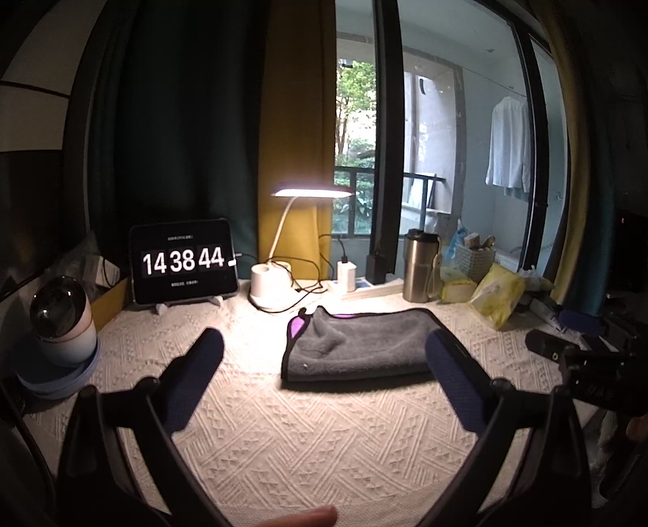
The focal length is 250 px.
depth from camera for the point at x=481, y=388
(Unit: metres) about 0.064 m
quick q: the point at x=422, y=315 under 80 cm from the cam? yes
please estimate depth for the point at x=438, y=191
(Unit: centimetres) about 227.3 cm
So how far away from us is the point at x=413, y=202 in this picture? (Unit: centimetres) about 238.5 cm
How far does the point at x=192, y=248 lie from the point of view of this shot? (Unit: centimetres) about 49.6 cm
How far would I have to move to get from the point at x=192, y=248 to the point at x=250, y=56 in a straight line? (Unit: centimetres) about 45.9 cm
